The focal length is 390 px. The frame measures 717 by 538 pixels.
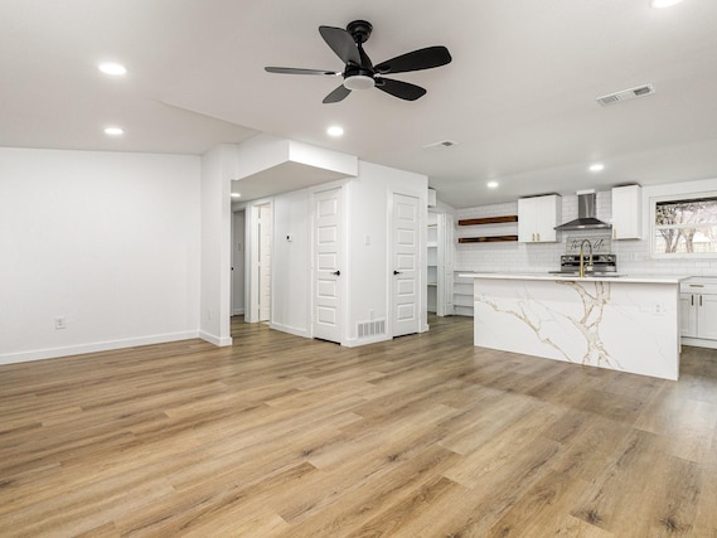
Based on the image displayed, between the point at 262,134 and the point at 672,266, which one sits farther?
the point at 672,266

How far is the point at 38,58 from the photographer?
2597 millimetres

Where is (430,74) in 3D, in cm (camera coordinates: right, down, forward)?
(53, -145, 290)

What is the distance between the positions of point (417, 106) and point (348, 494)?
122 inches

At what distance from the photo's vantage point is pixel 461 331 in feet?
21.0

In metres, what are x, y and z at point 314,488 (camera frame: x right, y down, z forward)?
(-0.22, 1.11, 1.97)

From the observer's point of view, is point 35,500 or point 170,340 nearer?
point 35,500

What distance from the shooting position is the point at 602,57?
262 cm

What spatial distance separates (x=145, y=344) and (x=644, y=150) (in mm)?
6839

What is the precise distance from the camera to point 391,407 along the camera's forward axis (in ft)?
10.0

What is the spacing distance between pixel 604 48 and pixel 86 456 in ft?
13.4

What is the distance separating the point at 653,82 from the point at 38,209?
20.6ft

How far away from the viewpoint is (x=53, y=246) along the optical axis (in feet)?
15.3

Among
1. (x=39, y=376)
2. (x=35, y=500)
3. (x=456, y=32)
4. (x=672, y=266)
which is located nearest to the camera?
(x=35, y=500)

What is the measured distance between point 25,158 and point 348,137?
379 centimetres

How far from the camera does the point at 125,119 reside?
12.7ft

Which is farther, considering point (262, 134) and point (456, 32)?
point (262, 134)

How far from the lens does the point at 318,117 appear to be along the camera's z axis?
3785mm

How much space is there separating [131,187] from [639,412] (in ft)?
19.9

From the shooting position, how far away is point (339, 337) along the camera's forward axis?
544 centimetres

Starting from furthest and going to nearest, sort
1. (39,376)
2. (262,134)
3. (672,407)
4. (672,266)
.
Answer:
(672,266) > (262,134) > (39,376) > (672,407)

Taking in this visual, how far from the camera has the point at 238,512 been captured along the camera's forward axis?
1777mm

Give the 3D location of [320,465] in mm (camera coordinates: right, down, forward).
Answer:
(-214, 1109, 2193)
